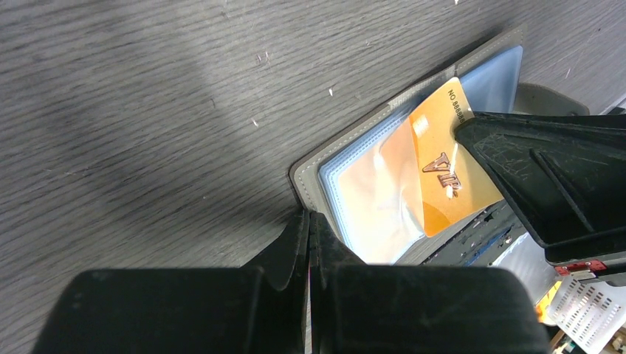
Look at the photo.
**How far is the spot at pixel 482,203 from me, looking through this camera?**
Around 19.3 centimetres

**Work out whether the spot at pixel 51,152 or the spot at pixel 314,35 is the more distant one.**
The spot at pixel 314,35

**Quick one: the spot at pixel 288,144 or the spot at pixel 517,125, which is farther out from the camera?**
The spot at pixel 517,125

